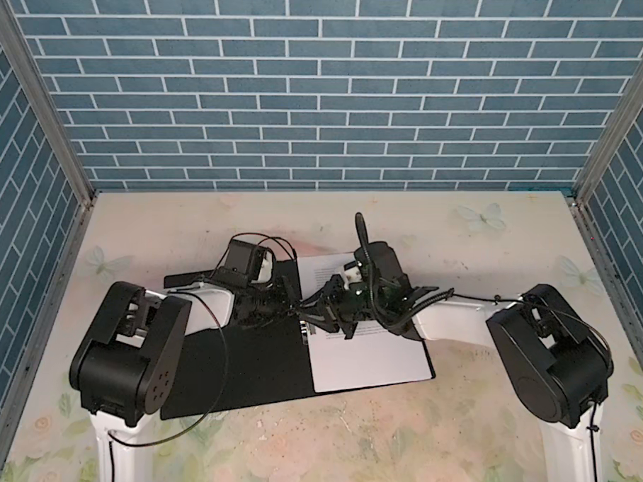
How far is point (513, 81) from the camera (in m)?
1.06
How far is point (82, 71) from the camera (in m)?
1.04
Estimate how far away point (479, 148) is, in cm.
119.0
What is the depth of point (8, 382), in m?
0.97
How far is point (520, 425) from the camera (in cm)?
89.0
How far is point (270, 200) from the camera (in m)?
1.24
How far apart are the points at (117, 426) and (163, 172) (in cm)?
78.4
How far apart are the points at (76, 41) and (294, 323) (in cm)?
67.2
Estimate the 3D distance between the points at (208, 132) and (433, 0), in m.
0.54
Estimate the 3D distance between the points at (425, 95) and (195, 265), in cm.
59.5
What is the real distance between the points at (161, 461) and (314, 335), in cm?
33.7
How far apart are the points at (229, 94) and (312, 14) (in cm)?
24.3
